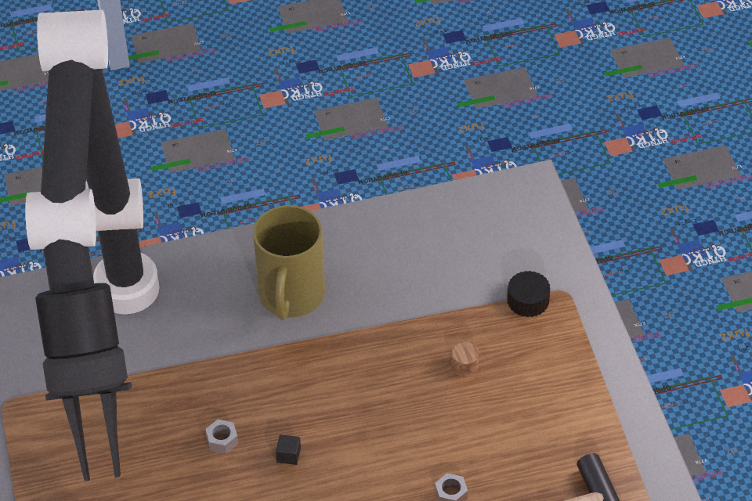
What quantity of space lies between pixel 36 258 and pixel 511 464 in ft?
5.230

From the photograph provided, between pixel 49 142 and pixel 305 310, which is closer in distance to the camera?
pixel 49 142

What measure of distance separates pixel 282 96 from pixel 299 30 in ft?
0.596

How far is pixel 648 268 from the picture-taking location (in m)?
3.660

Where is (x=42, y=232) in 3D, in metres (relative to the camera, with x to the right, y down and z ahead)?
(-0.326, -0.017, 2.029)

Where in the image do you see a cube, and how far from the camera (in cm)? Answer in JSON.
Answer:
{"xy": [288, 449], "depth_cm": 229.6}

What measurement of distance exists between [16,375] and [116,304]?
14.2 cm

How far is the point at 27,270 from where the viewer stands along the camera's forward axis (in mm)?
3676

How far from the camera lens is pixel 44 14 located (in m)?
2.026

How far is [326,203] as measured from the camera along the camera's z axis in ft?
12.360

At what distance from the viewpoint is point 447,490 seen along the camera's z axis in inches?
90.04

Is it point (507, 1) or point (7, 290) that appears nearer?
point (7, 290)

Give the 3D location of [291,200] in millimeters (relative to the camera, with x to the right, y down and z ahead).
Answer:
(-153, -90, 3772)

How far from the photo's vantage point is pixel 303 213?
2.412 metres

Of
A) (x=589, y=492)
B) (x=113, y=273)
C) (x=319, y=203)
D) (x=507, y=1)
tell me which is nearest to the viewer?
(x=589, y=492)

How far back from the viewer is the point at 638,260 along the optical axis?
3672 millimetres

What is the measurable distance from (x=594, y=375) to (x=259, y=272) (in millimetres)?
405

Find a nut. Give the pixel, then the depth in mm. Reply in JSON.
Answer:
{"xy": [222, 429], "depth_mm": 2333}

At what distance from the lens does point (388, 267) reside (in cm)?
249.3
